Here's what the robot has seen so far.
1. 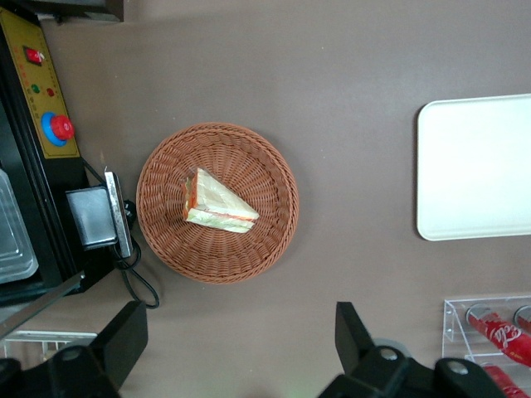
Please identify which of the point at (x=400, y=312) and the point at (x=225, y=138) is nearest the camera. The point at (x=225, y=138)
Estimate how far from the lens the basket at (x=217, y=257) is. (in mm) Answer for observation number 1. Roughly 629mm
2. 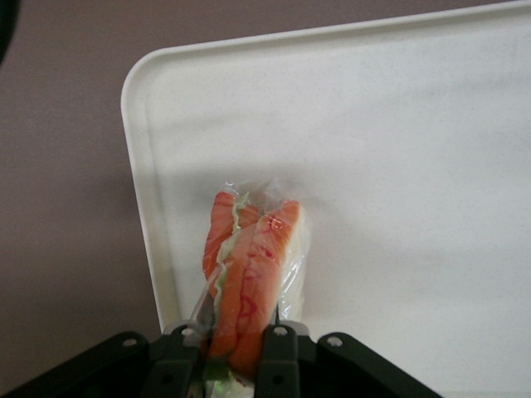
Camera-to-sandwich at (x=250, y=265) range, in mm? Roughly 142mm
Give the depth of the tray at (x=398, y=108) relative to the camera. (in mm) Roughly 195mm
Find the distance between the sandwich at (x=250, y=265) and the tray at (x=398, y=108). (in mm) Roughly 133mm
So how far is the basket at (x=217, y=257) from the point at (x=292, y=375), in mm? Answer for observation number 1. Roughly 313mm
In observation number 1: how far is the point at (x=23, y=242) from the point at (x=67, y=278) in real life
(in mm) Roughly 102mm
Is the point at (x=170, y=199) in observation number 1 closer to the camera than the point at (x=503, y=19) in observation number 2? Nope
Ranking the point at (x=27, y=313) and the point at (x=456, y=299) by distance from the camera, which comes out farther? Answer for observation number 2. The point at (x=27, y=313)
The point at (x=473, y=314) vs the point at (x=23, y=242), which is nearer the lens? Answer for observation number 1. The point at (x=23, y=242)
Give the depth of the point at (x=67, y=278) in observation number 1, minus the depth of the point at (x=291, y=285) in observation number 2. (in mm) 366mm
